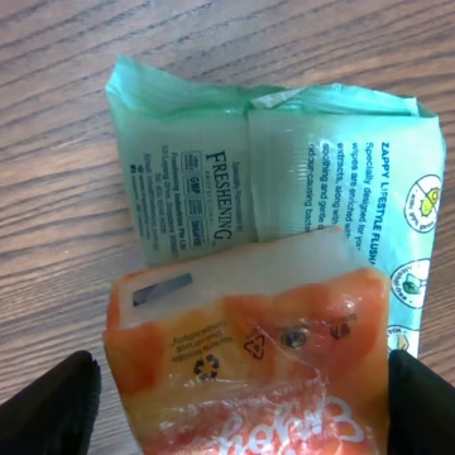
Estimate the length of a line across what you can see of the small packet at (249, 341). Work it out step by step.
Real size: about 5.1 cm
Endpoints: (105, 341), (386, 341)
Size in pixels = 386 - 105 = 281 px
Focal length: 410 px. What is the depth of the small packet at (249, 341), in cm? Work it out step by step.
Distance from the camera = focal length * real size / size in pixels = 410 * 5.1 / 281 = 7.4 cm
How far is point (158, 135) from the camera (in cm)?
8.6
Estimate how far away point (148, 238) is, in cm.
9.3
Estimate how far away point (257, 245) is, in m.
0.088
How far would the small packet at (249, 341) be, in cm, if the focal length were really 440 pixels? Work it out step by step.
Distance from the camera = focal length * real size / size in pixels = 440 * 5.1 / 281 = 8.0 cm
